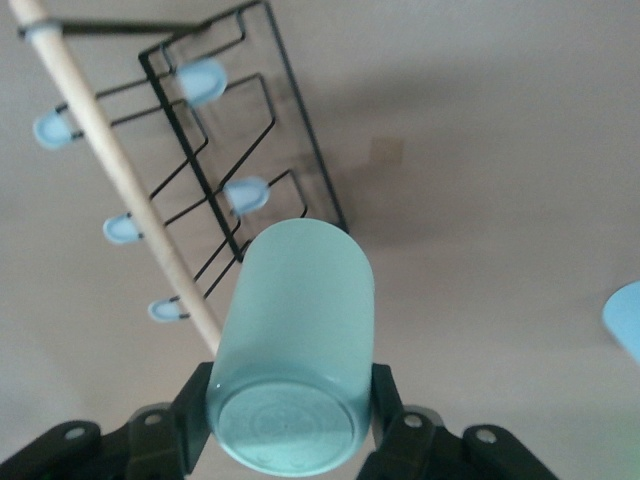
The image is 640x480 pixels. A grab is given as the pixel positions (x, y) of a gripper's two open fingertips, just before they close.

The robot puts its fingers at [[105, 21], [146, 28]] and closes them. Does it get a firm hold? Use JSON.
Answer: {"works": true}

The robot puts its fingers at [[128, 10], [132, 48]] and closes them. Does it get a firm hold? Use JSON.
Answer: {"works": true}

